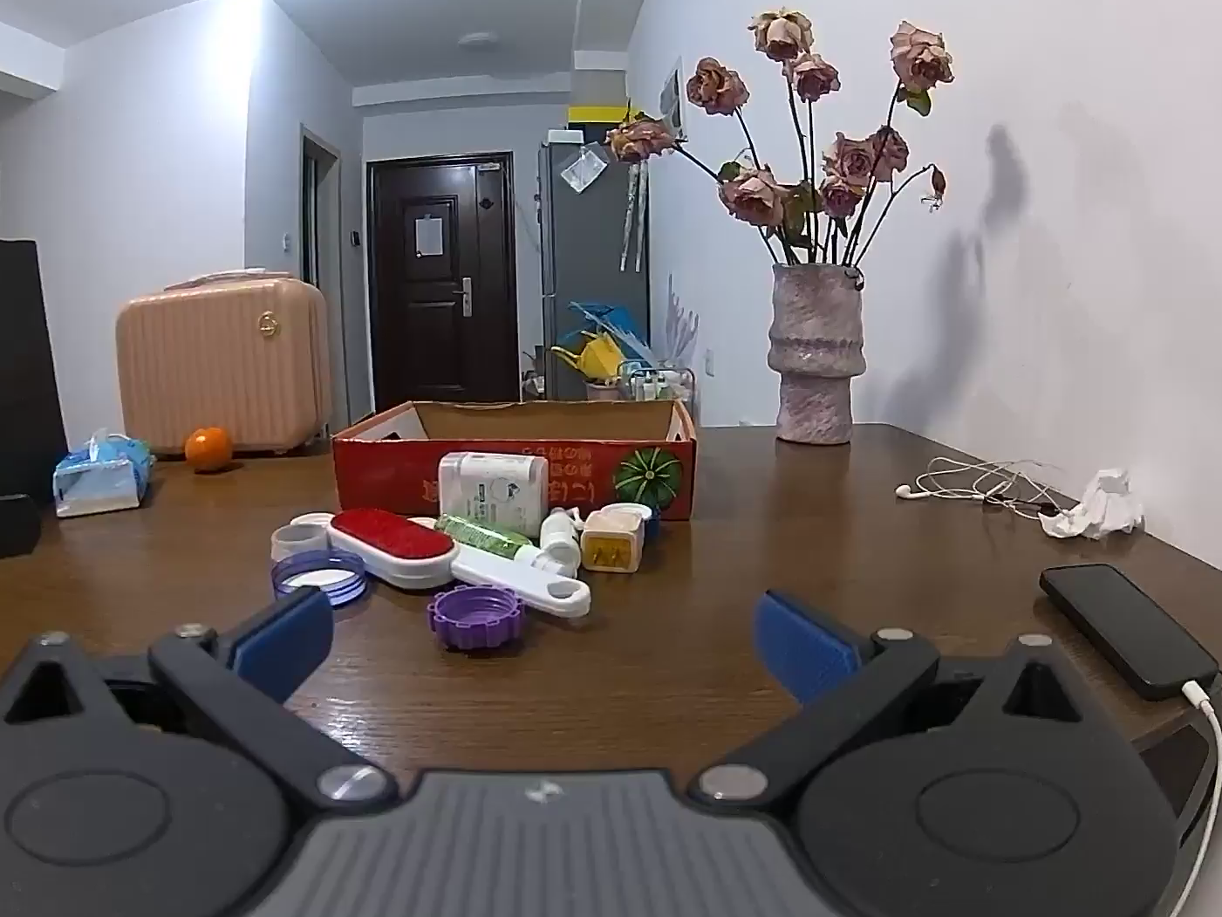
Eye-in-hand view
closer: the purple cap or the red cardboard box: The purple cap
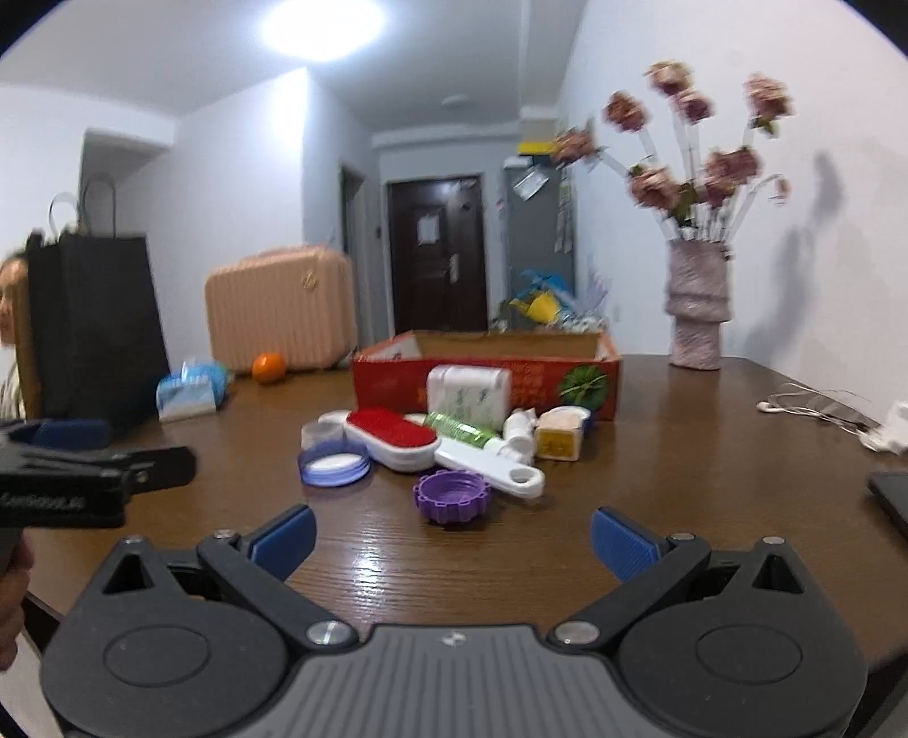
closer: the purple cap or the red cardboard box: The purple cap
